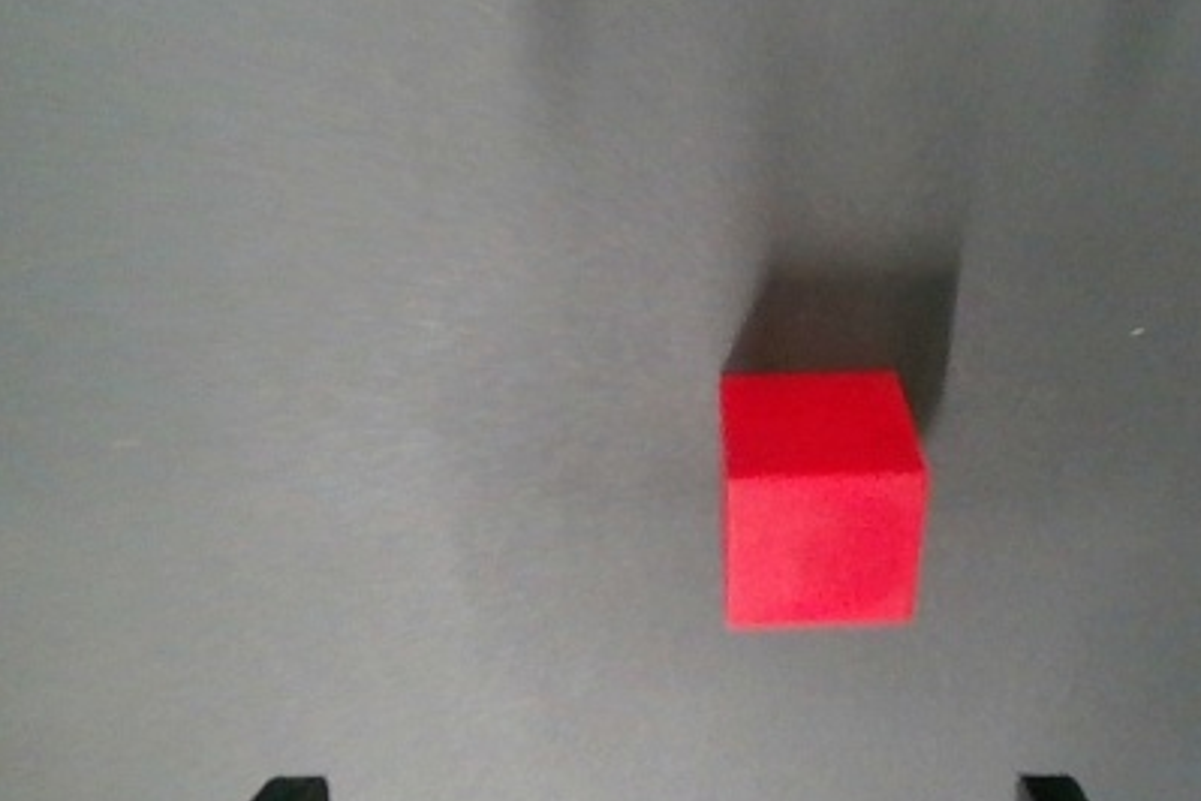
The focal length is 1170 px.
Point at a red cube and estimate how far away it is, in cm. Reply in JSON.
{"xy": [823, 447], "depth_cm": 20.6}
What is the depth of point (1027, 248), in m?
0.216
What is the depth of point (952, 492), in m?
0.248
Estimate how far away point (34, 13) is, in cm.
18.7
